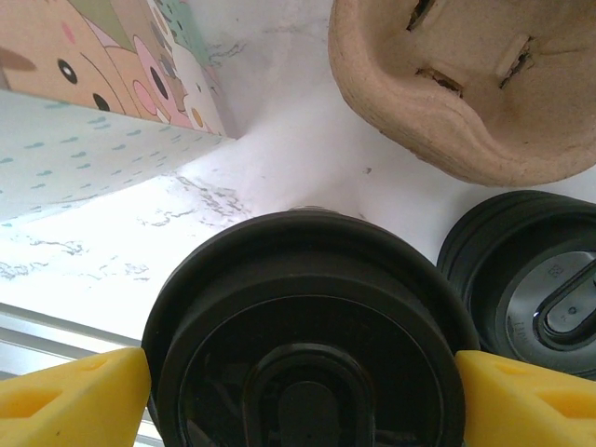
Looking at this photo, is the bag @ [84, 140] or pixel [15, 356] farther from where the picture was taken? Pixel [15, 356].
Which is farther away in this picture, the brown pulp carrier @ [466, 84] or pixel [348, 269]? The brown pulp carrier @ [466, 84].
Report the depth value at the table @ [279, 149]. 19.2 centimeters.
Which of pixel [119, 243] or pixel [95, 34] is the shorter distance from the camera? Pixel [95, 34].
